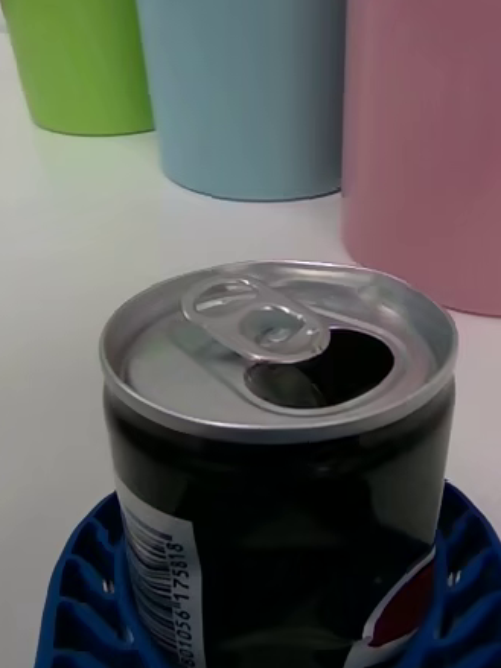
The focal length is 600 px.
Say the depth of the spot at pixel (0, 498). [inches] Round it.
8
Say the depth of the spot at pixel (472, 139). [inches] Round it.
9
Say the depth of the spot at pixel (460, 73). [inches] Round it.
8
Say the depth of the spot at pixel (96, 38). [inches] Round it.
16
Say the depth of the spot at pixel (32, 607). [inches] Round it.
7
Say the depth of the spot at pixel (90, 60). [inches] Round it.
17
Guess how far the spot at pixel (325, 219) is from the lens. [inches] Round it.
13
